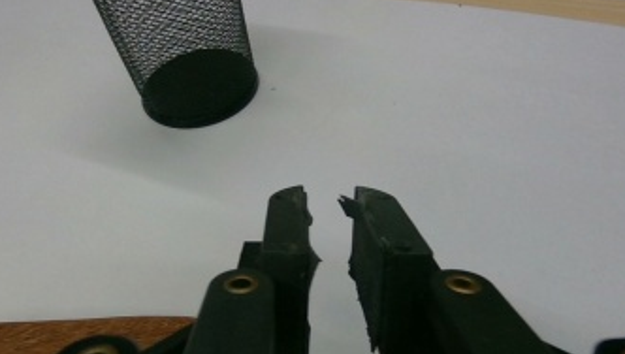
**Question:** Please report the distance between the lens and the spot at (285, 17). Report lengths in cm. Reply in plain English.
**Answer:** Roughly 35.0 cm from the viewpoint.

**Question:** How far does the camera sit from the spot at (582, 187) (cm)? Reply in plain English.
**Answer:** 21.7 cm.

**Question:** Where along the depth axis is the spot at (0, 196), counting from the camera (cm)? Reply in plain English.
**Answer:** 23.5 cm or so.

